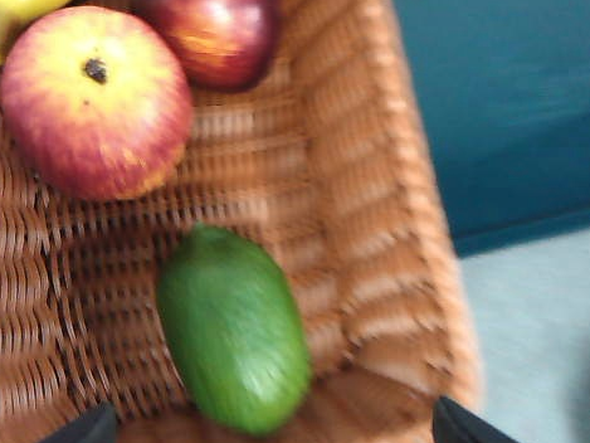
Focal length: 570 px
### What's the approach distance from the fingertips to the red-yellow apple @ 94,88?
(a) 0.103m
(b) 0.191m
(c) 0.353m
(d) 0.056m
a

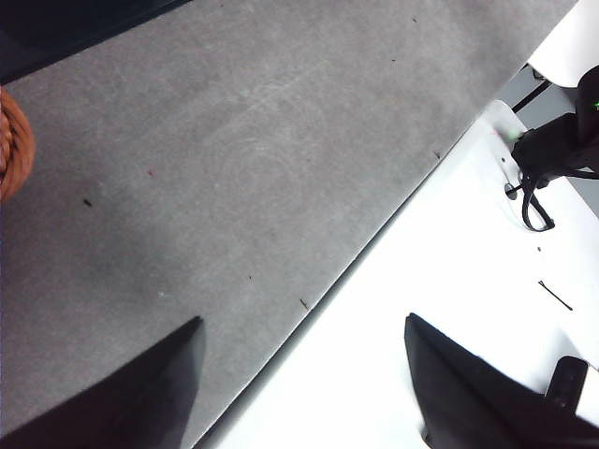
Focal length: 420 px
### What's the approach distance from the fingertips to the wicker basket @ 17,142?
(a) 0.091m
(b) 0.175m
a

